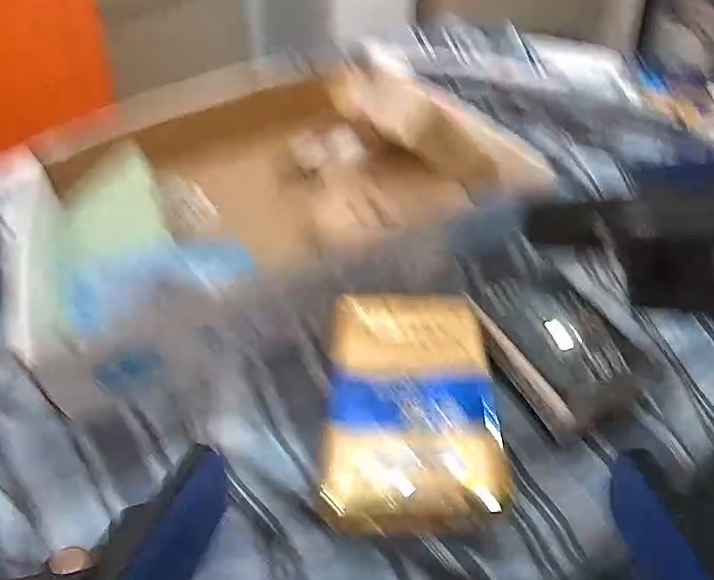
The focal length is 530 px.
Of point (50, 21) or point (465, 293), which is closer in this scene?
point (465, 293)

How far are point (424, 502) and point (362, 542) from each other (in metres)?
0.03

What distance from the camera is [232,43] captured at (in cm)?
102.4

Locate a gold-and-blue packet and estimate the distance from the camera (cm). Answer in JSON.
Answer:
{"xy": [412, 413], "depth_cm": 16.7}

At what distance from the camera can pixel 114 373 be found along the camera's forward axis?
18.7 cm

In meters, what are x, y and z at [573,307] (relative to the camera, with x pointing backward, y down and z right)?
(-0.200, 0.007, 0.086)

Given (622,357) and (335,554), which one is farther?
(622,357)

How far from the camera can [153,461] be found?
0.604 feet

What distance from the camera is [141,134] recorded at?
31.2 cm

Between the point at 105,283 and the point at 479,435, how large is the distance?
0.15m

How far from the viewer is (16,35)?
45.4 centimetres

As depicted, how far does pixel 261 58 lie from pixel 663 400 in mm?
1777

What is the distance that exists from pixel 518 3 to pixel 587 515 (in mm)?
1670

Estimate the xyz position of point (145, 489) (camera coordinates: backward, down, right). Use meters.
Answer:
(-0.175, 0.072, -0.080)

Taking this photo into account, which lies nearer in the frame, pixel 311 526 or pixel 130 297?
pixel 311 526

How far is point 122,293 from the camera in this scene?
0.18m

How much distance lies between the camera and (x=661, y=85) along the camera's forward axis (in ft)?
1.41

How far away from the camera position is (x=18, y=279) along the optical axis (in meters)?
0.19
